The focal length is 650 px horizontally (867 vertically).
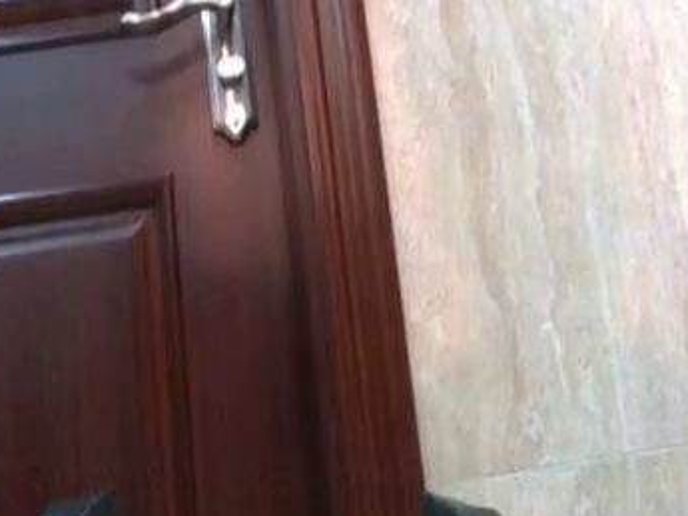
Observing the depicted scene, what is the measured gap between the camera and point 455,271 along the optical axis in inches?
23.16

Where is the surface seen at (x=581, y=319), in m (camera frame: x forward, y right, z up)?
(0.597, 0.201, -0.041)

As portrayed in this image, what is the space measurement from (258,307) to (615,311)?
0.322 m

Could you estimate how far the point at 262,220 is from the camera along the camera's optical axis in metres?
0.672

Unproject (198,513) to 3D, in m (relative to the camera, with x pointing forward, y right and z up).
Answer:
(0.611, -0.141, -0.186)

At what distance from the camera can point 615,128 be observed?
2.089 feet

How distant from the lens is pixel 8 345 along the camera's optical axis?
60.9cm

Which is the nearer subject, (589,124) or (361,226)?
(361,226)

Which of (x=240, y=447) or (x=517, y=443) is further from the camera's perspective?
(x=240, y=447)

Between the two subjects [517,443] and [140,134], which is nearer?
[517,443]

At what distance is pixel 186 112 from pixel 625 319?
44.3 cm

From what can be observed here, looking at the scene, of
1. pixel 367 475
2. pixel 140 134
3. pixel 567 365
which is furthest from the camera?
pixel 140 134

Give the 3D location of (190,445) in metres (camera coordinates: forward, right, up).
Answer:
(0.621, -0.151, -0.139)

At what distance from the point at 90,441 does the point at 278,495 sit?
18.9cm

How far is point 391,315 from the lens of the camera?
0.552 m

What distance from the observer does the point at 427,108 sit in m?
0.614

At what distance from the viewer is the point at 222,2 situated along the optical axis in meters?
0.687

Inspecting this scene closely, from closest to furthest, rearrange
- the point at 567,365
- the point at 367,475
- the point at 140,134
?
the point at 367,475 → the point at 567,365 → the point at 140,134

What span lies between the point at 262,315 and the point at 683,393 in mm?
373

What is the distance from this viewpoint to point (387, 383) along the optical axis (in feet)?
1.777

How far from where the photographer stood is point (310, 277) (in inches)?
22.63

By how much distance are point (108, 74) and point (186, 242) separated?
0.165m

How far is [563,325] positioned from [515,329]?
0.042 meters
